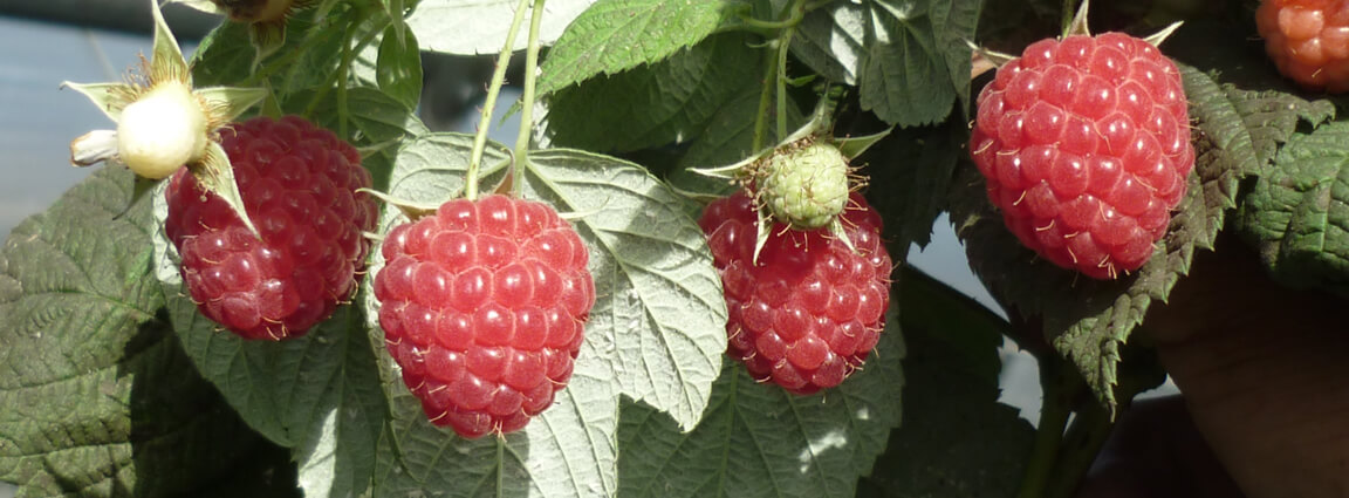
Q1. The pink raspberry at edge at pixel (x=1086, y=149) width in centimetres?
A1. 2.2 cm

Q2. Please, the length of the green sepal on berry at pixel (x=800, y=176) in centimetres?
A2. 2.0 cm

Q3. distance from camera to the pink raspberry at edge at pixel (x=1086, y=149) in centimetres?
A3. 18.5 cm

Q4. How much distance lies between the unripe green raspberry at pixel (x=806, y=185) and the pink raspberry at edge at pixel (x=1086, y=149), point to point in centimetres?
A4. 2.9 cm

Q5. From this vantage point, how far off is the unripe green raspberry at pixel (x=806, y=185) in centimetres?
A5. 18.7 cm

